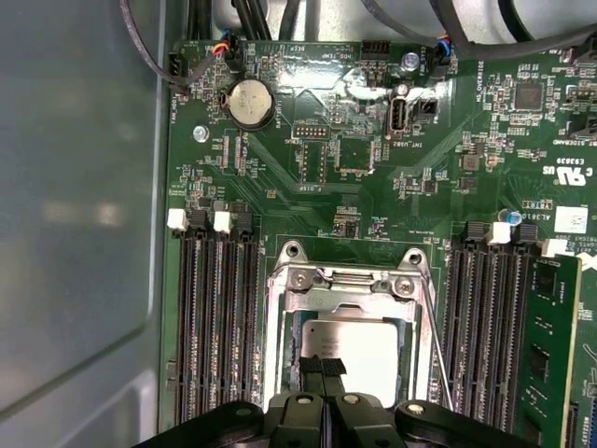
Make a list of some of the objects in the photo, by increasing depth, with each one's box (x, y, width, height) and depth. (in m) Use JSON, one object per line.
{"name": "black cable", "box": [429, 0, 168, 61], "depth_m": 0.152}
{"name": "black cable", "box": [119, 0, 96, 87], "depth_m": 0.155}
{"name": "black memory slot", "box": [485, 246, 24, 179], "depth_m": 0.159}
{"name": "black memory slot", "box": [493, 253, 28, 177], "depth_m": 0.161}
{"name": "black memory slot", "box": [452, 250, 26, 163], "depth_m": 0.162}
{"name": "black memory slot", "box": [503, 255, 29, 177], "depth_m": 0.163}
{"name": "black memory slot", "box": [471, 252, 26, 170], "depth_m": 0.164}
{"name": "black memory slot", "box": [463, 251, 24, 164], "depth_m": 0.165}
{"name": "green motherboard", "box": [160, 42, 437, 405], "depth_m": 0.168}
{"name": "black memory slot", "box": [242, 242, 16, 158], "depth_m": 0.172}
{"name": "black memory slot", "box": [218, 241, 19, 163], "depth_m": 0.173}
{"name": "black memory slot", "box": [198, 239, 18, 175], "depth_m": 0.173}
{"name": "black memory slot", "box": [177, 238, 18, 185], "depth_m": 0.178}

